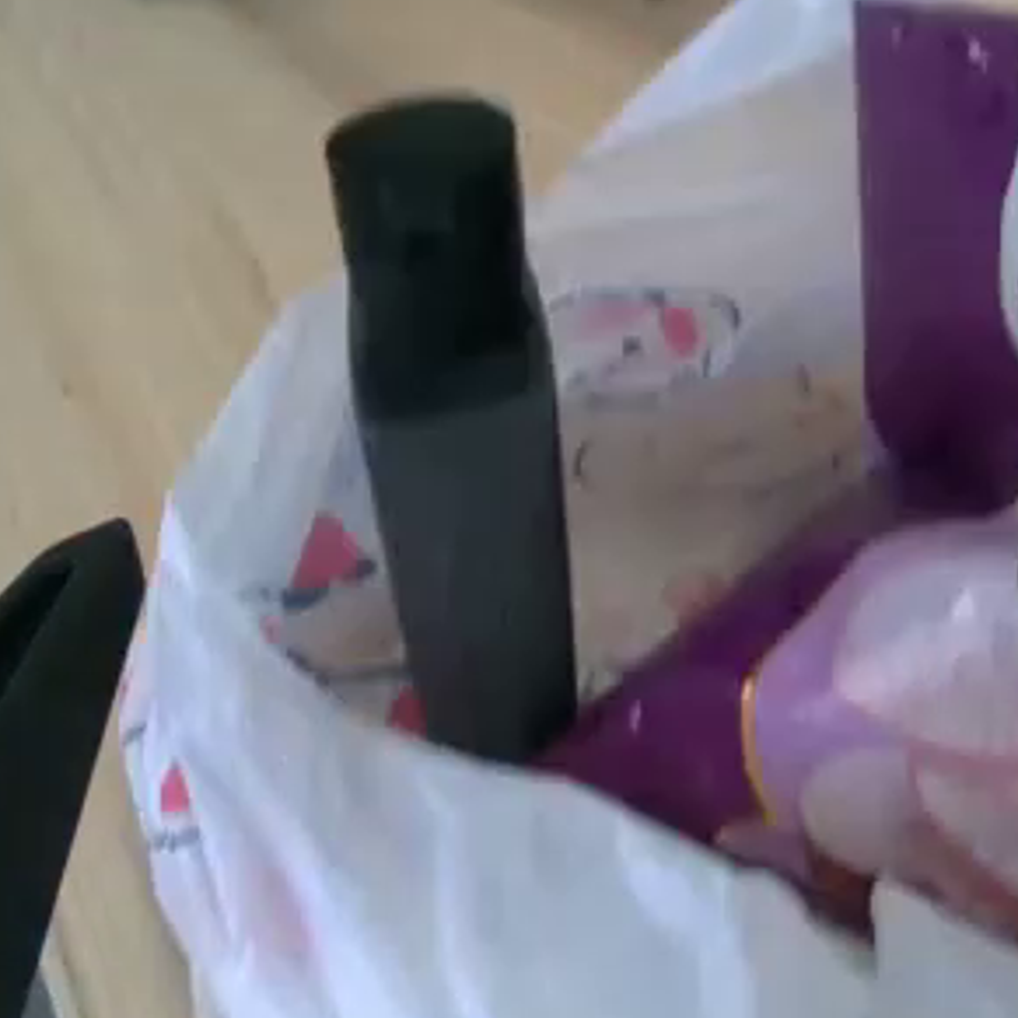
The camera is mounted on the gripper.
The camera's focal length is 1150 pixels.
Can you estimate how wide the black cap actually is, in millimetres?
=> 27
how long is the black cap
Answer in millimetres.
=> 45
